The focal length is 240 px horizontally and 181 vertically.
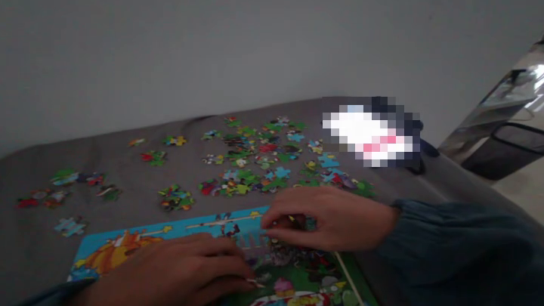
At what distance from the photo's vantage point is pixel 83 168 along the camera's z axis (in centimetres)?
37.2

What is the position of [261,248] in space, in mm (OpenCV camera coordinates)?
(-11, 143, 261)

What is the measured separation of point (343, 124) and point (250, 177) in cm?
20.5

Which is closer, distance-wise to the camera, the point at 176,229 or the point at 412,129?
the point at 176,229

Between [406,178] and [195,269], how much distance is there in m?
0.311

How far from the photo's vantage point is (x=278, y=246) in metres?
0.262

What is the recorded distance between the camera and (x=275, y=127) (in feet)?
1.483

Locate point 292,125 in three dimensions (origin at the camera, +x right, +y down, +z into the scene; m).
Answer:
(0.037, -0.068, 0.456)

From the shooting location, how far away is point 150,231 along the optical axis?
0.285 metres

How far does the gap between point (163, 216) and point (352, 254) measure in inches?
9.34

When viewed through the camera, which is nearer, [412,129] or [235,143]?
[412,129]

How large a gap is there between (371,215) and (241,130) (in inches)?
12.18

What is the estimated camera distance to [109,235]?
0.279m

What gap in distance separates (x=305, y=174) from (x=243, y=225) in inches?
5.24

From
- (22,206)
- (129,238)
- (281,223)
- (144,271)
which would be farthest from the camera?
(22,206)

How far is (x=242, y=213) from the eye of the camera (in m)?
0.303

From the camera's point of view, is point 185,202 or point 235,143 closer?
point 185,202

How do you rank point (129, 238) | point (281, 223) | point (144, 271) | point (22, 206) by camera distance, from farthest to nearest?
point (22, 206), point (129, 238), point (281, 223), point (144, 271)

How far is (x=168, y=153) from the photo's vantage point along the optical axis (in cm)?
40.1

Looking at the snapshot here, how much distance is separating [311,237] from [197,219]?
0.521 feet

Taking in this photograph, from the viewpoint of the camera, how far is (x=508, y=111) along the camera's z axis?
47.16 inches

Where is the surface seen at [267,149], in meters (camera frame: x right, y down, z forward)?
(-0.008, -0.007, 0.403)

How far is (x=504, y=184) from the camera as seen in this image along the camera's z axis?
3.919 feet
